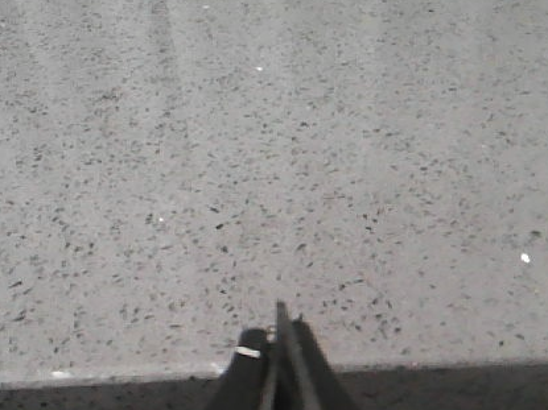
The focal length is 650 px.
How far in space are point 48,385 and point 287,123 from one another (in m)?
0.134

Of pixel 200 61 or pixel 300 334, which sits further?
pixel 200 61

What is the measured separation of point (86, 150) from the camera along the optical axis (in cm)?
24.5

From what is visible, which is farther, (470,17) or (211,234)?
(470,17)

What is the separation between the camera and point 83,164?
238 millimetres

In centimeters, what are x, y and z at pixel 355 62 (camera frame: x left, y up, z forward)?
(-3.7, 6.4, 29.3)

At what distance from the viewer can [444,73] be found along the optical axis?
28.1 cm

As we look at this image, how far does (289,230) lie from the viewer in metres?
0.205

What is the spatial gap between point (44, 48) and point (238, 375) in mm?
269

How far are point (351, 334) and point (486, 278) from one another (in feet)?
0.144

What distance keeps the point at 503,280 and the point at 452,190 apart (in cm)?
4.2

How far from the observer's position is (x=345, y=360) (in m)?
0.166

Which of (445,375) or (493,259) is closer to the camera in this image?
(445,375)

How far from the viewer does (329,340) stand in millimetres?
171

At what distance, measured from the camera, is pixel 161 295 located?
7.30 inches

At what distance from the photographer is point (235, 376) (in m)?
0.094

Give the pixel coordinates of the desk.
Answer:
(271,135)

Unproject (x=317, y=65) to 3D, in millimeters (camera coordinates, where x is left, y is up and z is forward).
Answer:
(-20, 63, 293)
